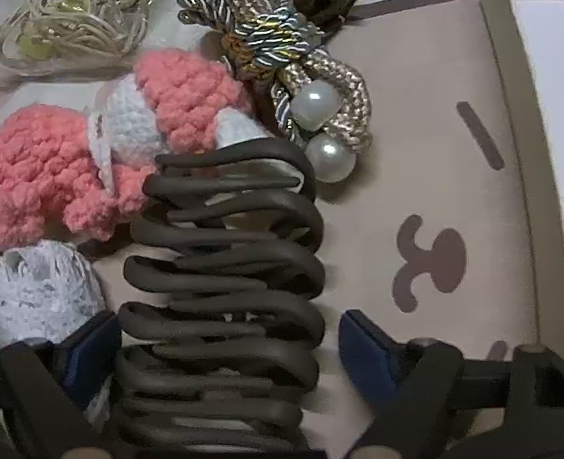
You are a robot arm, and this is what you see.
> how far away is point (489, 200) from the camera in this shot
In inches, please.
7.1 in
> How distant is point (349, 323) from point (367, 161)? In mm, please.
89 mm
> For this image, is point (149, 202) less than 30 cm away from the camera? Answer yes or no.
yes
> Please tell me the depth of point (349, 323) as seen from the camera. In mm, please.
124 mm
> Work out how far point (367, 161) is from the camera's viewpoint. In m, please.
0.195 m
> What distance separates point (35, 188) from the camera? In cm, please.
16.4 cm
